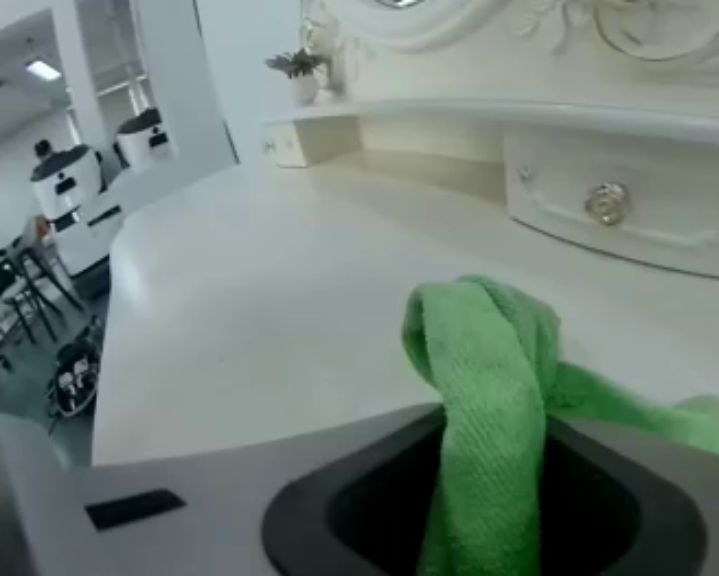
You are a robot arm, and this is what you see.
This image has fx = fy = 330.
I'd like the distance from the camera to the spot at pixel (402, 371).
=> 0.152 m.
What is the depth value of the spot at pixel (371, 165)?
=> 0.432 m.
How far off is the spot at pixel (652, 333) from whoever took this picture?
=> 0.107 m.
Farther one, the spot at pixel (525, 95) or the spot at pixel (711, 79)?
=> The spot at pixel (525, 95).
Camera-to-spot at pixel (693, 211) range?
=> 0.097 m.
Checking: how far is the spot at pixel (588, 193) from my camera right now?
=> 0.131 m.
